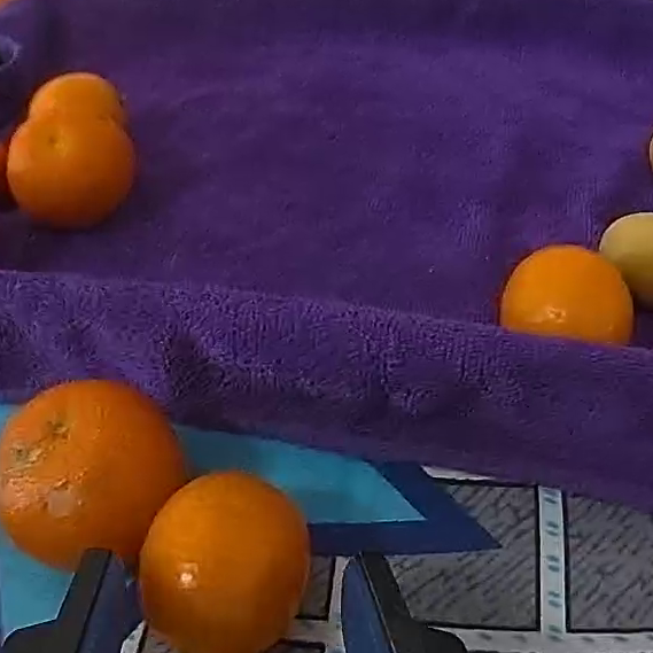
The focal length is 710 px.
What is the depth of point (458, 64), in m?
0.25
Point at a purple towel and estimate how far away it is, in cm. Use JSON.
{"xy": [354, 145], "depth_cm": 22.0}
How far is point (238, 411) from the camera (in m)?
0.15
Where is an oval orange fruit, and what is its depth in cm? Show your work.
Location: (226, 559)
Opposite edges: (182, 652), (267, 483)
Size in pixels = √((267 - 182)² + (652 - 483)²) = 189 px
Real size ≈ 3.4 cm
Depth = focal length · real size / size in pixels = 710 · 3.4 / 189 = 12.8 cm
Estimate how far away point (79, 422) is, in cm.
13.5
